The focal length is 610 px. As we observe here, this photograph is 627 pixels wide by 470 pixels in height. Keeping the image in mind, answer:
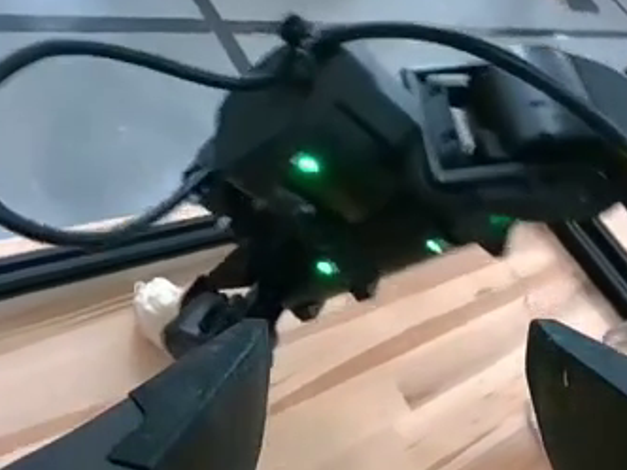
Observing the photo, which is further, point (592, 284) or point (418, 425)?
point (592, 284)

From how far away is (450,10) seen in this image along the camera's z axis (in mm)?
3123

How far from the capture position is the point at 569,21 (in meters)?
3.72

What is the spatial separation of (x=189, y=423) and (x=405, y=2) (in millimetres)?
3140

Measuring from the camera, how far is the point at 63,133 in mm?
1653

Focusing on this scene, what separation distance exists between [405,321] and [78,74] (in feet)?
5.16

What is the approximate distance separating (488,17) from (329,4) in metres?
1.07

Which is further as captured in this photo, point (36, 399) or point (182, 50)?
point (182, 50)

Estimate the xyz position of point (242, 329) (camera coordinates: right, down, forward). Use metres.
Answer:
(-0.011, 0.016, 0.101)

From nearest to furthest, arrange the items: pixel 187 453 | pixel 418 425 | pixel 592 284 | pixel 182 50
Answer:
pixel 187 453
pixel 418 425
pixel 592 284
pixel 182 50

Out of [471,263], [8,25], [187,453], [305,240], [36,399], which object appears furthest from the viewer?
[8,25]

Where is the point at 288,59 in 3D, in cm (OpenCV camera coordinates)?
(-1.0, -7.1, 24.9)

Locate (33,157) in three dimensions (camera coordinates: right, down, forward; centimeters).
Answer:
(-69.8, -19.2, 156.8)

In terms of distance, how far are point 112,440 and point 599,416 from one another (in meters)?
0.06

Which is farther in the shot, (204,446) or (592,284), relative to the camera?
(592,284)

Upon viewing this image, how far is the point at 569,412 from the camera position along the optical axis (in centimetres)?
8.8

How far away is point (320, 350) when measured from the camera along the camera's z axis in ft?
1.56

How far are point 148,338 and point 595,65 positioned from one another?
1.039ft

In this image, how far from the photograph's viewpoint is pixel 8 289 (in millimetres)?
397

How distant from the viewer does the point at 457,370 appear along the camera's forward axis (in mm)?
520

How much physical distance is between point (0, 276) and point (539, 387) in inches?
14.86

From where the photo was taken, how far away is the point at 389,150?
250 millimetres

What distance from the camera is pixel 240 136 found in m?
0.26
